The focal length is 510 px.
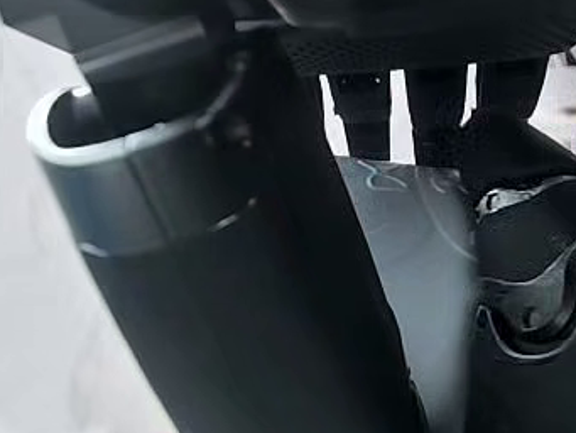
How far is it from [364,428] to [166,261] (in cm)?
3.8

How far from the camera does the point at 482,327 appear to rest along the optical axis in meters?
0.081

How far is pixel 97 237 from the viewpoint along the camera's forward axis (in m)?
0.067

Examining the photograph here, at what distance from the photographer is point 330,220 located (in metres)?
0.071

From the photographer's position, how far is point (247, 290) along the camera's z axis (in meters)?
0.067

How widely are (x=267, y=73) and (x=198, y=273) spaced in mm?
26

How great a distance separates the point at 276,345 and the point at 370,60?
0.045m

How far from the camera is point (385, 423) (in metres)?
0.077

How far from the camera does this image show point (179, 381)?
7.3 cm

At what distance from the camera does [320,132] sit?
72mm

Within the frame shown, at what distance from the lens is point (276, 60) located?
6.5cm

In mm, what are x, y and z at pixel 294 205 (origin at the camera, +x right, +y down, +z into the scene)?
(1, -1, 67)

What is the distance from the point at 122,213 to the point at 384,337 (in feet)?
0.134

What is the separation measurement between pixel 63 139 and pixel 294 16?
0.032m

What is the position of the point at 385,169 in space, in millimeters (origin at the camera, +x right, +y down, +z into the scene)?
(20, -9, 101)

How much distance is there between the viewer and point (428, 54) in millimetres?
76

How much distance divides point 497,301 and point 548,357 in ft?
0.038

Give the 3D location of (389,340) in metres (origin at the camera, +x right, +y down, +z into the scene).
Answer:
(0.016, 0.019, 0.078)
